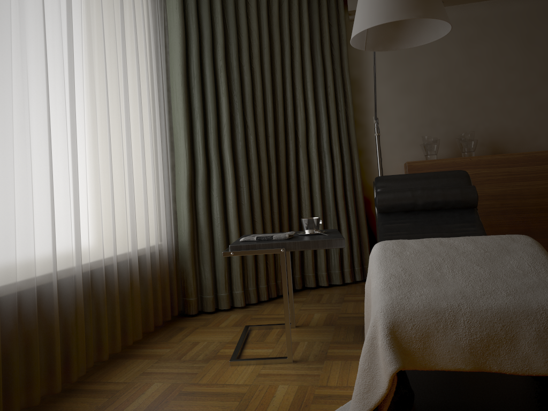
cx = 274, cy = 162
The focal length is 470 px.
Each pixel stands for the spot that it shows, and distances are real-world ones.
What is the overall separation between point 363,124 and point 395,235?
155 cm

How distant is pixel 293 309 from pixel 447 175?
1240 millimetres

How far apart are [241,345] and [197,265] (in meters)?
0.89

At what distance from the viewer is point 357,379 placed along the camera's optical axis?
1.49 meters

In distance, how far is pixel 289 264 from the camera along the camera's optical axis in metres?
2.59

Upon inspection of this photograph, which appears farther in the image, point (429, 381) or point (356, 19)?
point (356, 19)

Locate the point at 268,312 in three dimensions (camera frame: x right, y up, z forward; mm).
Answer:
(-35, -930, 2944)

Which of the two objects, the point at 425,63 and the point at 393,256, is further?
the point at 425,63

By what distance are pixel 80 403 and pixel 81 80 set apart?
1.34m

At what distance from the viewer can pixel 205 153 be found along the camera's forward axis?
306 centimetres

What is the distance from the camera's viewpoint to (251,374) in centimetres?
194

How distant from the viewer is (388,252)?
1.77 m

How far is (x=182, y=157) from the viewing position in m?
3.01

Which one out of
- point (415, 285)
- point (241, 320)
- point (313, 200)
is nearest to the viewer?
point (415, 285)

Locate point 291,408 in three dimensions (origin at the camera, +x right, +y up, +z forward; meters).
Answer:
(0.06, -0.84, 1.62)

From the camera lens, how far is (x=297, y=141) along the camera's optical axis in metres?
3.57

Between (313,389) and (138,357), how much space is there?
0.94m

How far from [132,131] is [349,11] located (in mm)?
2148

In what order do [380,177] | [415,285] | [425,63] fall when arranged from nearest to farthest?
[415,285]
[380,177]
[425,63]

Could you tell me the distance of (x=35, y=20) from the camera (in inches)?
74.5

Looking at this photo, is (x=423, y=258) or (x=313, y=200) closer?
(x=423, y=258)

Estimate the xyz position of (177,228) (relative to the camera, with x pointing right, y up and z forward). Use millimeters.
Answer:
(-617, -421, 3020)

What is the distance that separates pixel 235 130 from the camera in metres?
3.21
